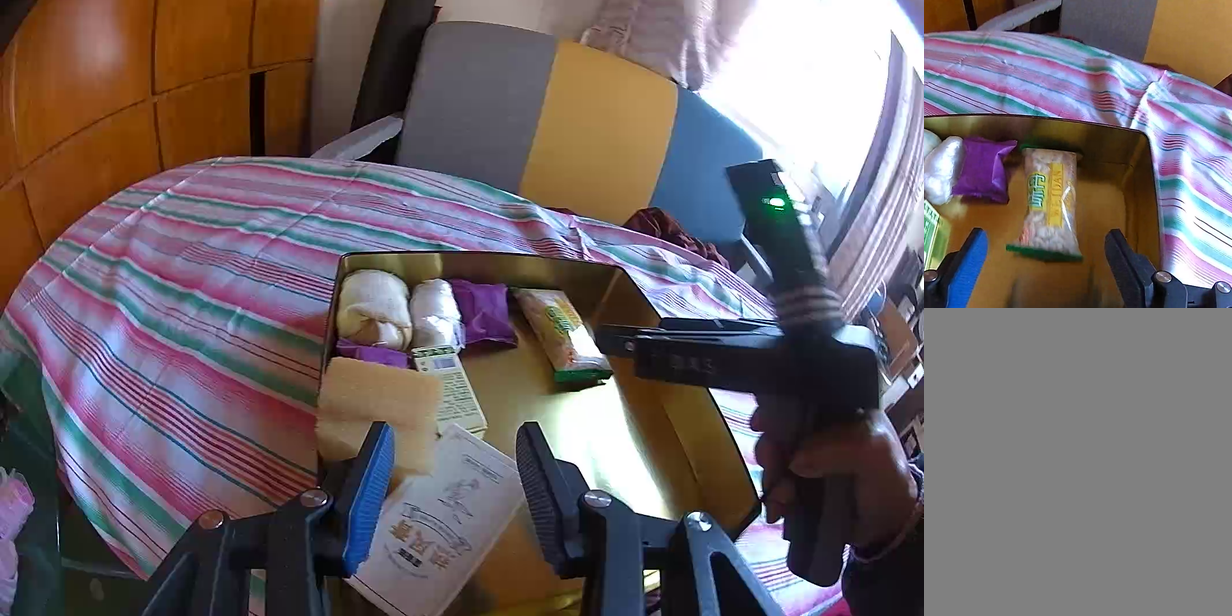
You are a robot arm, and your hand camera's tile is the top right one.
Between the surface at <1231, 111> and the purple packet located at <984, 173>, the one lying at greater depth is the surface at <1231, 111>.
By my estimate, the yellow label located at <1049, 202> is 6.7 inches from the camera.
From the viewpoint of this photo, the gold tin box located at <1144, 195> is 6.9 inches away.
Seen from the camera, the surface at <1063, 186> lies at a depth of 7.2 inches.
By my estimate, the surface at <1072, 294> is 6.1 inches from the camera.
In camera coordinates, the surface at <1016, 225> has a depth of 7.3 inches.
